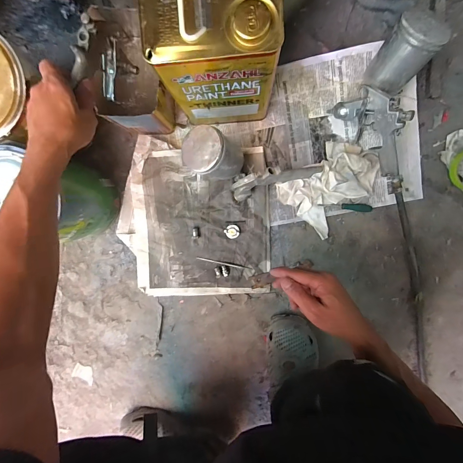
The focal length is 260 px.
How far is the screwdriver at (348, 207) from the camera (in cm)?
56.0
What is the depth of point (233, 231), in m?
0.569
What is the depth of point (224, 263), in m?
0.596
